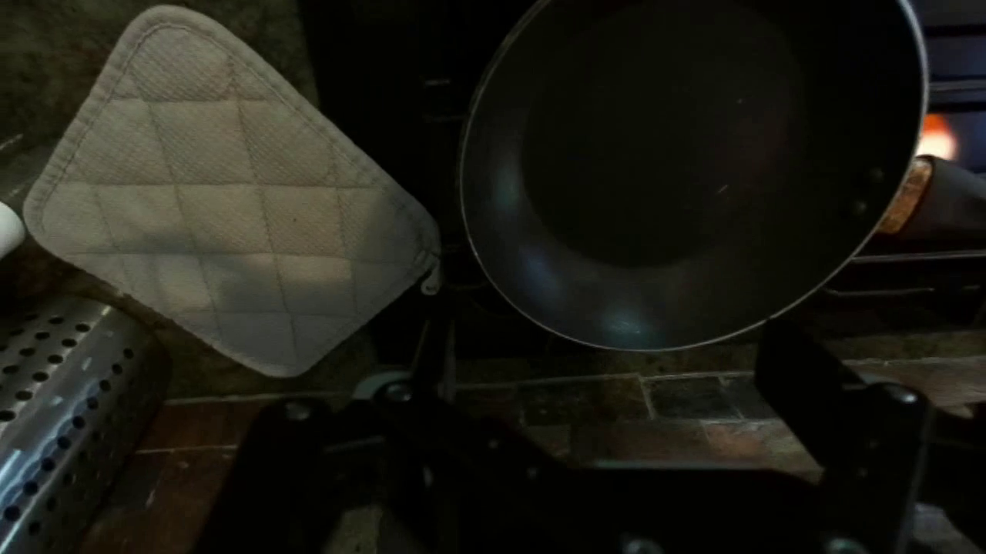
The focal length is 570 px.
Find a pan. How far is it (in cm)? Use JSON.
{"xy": [694, 154], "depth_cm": 28.1}
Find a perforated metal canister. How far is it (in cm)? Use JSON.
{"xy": [68, 408], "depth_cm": 34.7}
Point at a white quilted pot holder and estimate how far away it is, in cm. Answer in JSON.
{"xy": [230, 208], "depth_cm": 34.7}
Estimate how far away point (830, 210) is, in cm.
27.6
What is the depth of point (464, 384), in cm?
45.2
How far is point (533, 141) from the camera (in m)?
0.273
